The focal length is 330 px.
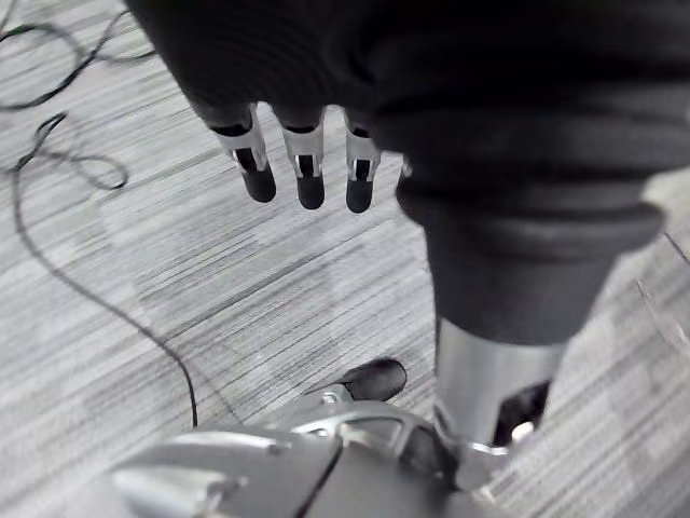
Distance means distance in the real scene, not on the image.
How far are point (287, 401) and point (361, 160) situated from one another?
0.465 m

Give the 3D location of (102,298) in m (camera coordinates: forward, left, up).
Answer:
(0.532, 0.408, -0.046)

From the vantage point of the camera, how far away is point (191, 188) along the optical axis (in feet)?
1.933

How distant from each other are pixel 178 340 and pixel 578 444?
670mm

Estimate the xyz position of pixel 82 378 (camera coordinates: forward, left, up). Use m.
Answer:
(0.501, 0.416, -0.166)

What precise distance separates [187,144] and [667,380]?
958mm

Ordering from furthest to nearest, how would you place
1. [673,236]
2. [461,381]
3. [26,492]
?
[673,236] → [26,492] → [461,381]

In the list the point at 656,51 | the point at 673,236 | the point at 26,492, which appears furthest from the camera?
the point at 673,236

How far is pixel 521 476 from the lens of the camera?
1.687 ft

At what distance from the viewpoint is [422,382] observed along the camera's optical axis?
0.542 meters

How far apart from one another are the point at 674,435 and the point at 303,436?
708 millimetres

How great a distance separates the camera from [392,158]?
0.640 metres

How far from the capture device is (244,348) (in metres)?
0.534

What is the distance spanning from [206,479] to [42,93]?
2.707 feet

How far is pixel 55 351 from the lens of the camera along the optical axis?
0.507 metres

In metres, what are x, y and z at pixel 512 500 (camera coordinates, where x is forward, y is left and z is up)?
(0.505, -0.246, -0.356)

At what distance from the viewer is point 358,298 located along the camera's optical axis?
22.41 inches

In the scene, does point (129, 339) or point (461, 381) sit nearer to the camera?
point (461, 381)

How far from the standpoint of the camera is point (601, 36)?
37mm

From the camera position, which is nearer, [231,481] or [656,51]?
[656,51]

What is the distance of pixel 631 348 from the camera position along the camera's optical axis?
0.574 metres

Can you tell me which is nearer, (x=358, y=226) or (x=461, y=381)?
(x=461, y=381)

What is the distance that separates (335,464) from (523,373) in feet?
0.372
